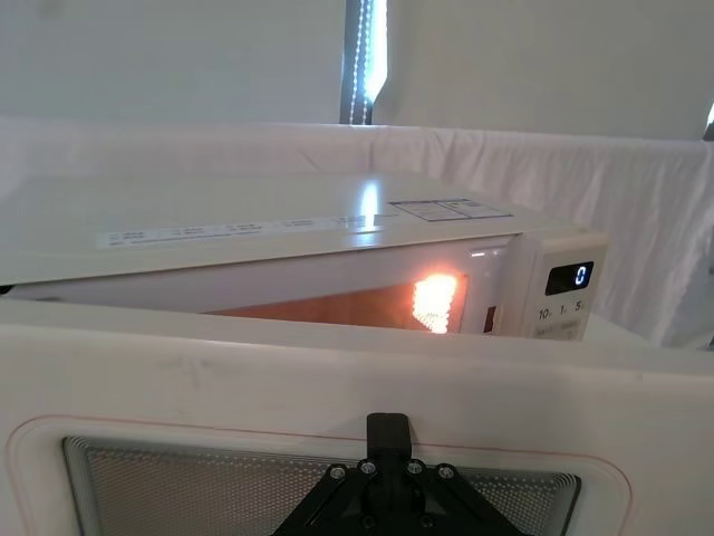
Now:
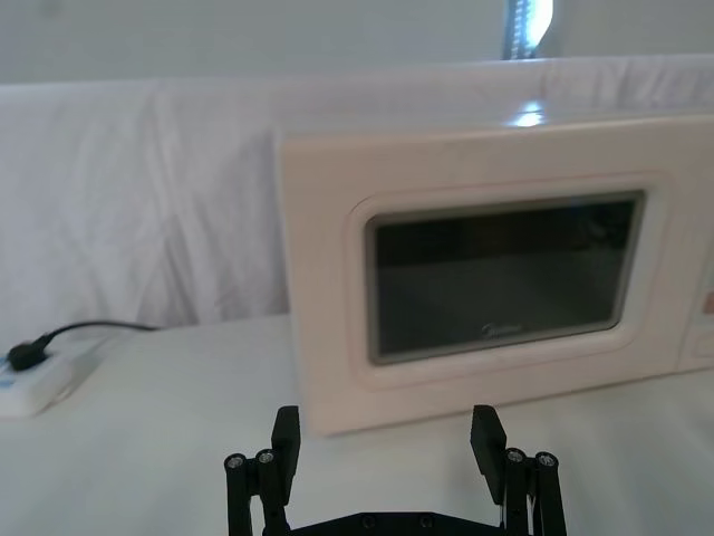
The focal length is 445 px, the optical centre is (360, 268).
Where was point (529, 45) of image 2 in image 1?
[366, 100]
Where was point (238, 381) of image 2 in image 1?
out of view
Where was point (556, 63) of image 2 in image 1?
[385, 131]
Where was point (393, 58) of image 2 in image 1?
[219, 99]
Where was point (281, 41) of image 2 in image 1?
[73, 66]
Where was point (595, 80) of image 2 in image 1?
[423, 151]
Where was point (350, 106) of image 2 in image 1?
[147, 166]
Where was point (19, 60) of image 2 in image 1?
out of view
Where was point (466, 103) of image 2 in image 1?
[290, 168]
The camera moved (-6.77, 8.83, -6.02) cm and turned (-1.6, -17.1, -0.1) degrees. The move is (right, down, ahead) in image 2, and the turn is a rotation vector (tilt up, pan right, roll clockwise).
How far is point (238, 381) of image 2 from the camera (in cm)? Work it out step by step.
In image 1: out of view, so can't triangulate
Estimated depth ≈ 46.0 cm
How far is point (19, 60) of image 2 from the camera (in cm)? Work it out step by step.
In image 1: out of view, so can't triangulate
Estimated depth ≈ 65.8 cm
